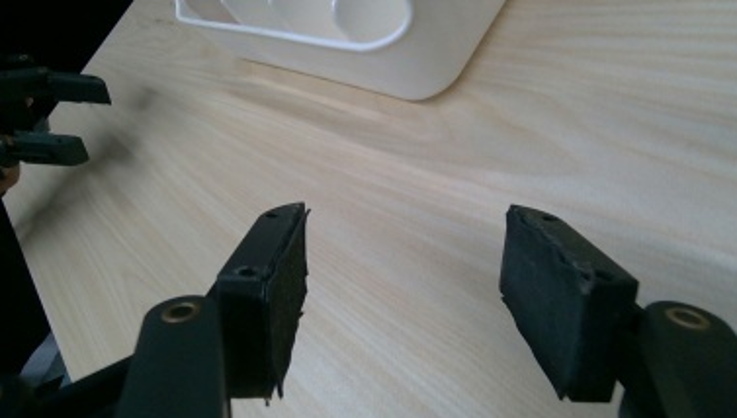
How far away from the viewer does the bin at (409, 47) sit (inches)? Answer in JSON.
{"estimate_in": 6.7}
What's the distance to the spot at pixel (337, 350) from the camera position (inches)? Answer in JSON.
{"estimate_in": 7.2}
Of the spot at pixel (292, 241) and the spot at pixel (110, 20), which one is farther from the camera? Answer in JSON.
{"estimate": "spot at pixel (110, 20)"}
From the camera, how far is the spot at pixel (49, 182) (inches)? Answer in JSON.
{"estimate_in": 17.1}
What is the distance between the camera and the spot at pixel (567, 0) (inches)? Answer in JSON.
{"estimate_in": 7.6}
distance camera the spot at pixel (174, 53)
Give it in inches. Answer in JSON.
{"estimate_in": 15.6}
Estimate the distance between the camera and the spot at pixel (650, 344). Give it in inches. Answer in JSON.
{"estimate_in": 2.5}
